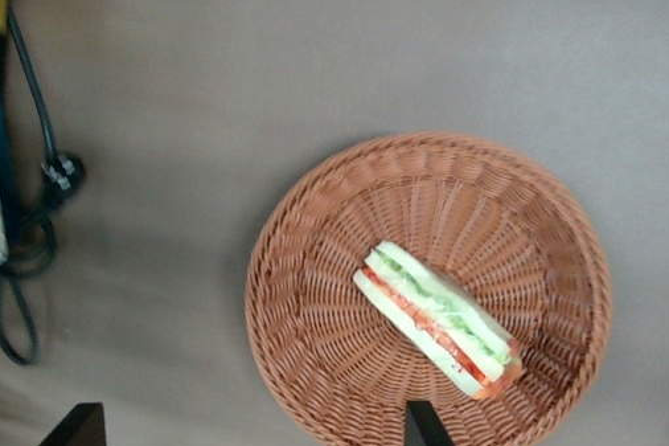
Pushing it toward the image centre, which direction does the sandwich go: right or left? -> left
After exchanging the two side halves of this picture, would the left half contain the sandwich? -> yes
